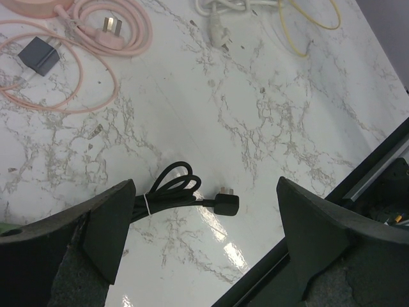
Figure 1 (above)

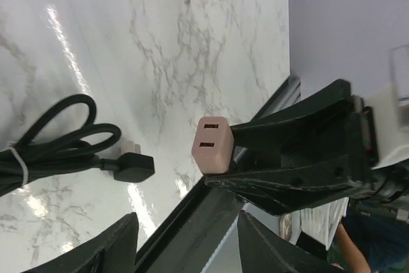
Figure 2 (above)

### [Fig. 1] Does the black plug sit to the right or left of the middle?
Left

